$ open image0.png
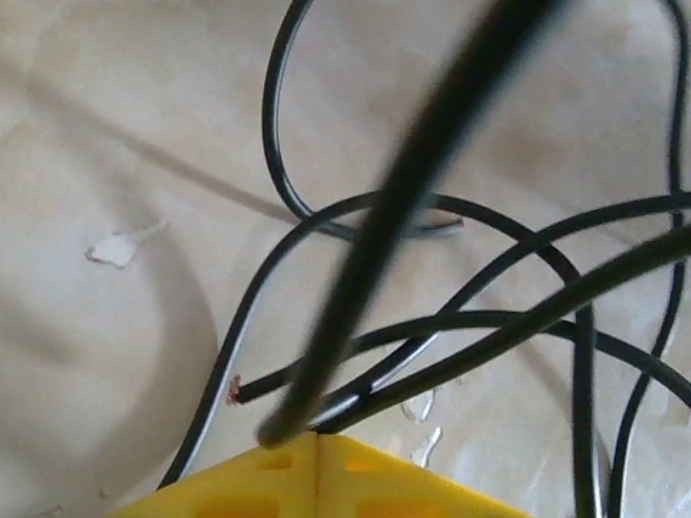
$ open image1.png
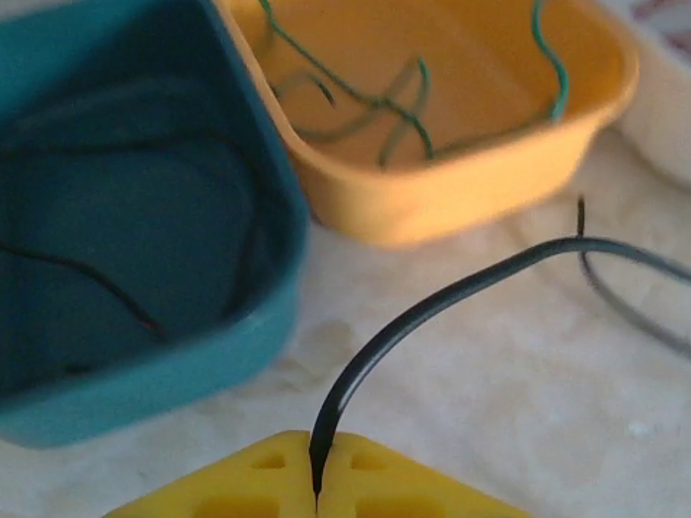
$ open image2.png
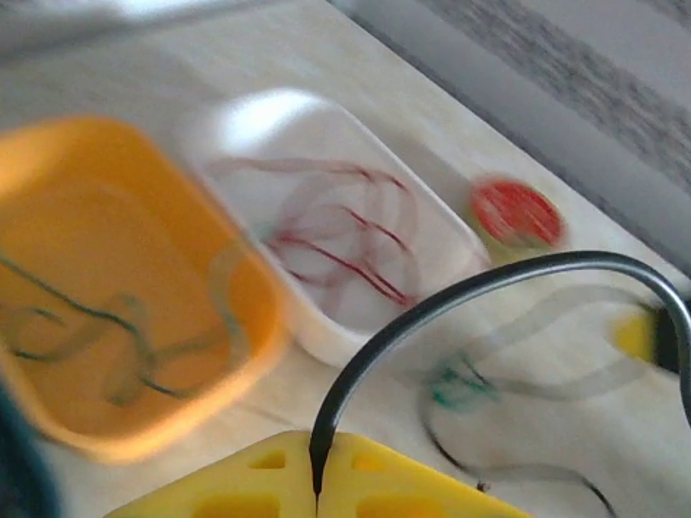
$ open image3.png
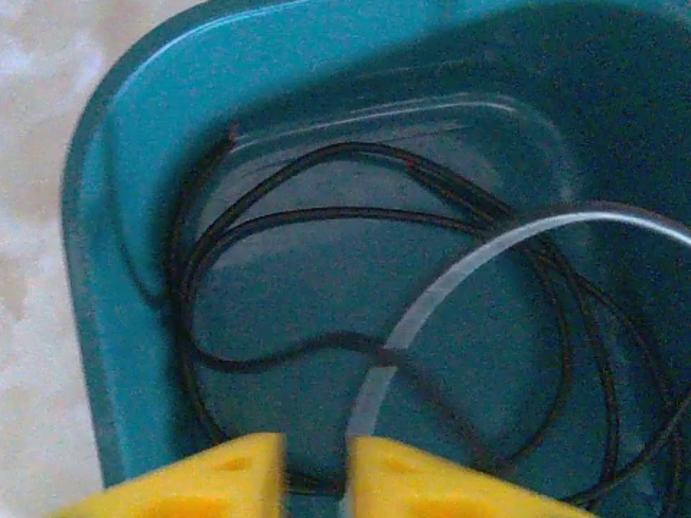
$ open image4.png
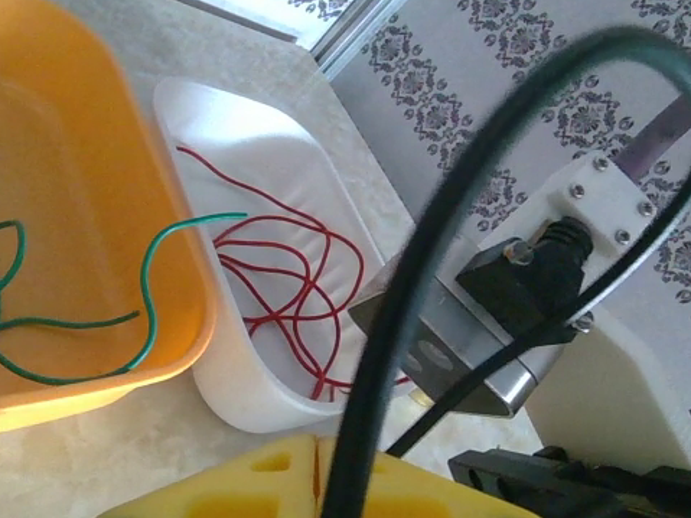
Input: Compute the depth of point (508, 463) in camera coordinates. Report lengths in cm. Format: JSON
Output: {"result_cm": 15.5}
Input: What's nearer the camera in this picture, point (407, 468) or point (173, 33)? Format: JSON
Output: {"result": "point (407, 468)"}
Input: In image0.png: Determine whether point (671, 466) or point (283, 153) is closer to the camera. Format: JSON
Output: {"result": "point (283, 153)"}
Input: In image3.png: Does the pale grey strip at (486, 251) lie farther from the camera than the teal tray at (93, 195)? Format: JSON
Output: {"result": true}
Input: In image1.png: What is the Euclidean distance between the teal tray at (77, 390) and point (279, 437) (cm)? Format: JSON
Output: {"result_cm": 11.3}
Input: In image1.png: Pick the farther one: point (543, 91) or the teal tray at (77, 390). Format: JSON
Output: {"result": "point (543, 91)"}
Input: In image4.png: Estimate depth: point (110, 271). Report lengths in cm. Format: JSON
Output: {"result_cm": 31.5}
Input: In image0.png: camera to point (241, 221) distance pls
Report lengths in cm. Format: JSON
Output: {"result_cm": 12.1}
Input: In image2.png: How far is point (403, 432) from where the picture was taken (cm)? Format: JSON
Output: {"result_cm": 40.5}
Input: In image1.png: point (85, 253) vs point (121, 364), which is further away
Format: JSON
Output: {"result": "point (85, 253)"}
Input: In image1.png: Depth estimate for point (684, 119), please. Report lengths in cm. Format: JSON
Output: {"result_cm": 25.8}
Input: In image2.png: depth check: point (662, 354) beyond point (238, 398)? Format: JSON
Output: {"result": false}
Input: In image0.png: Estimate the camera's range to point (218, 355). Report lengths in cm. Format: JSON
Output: {"result_cm": 11.0}
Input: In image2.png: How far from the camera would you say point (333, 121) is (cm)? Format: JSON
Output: {"result_cm": 51.4}
